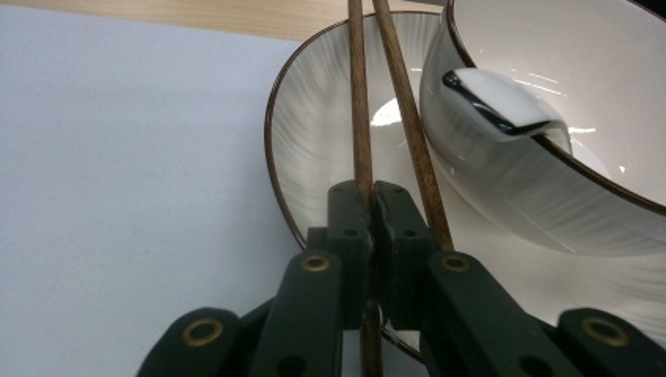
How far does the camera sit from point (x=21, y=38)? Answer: About 16.1 cm
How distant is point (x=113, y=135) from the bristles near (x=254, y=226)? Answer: Can't see any bristles
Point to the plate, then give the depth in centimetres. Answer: (x=314, y=134), 14.9 cm
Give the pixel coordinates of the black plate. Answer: Not found
